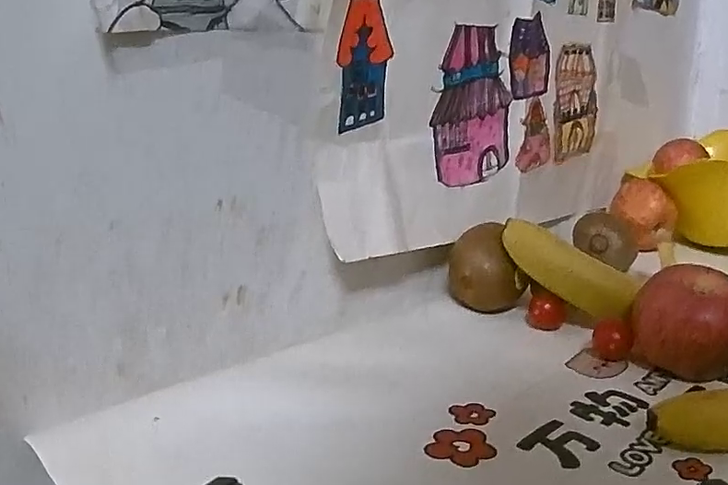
[request] Pushing the kiwi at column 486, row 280 from its right side in the image, would it travel toward the middle or the edge of the photo? Format: JSON
[reply] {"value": "the middle"}
[request] To hold on to the kiwi with a single half-width crop, which side should I cut away, left or right? Format: JSON
[reply] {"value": "left"}
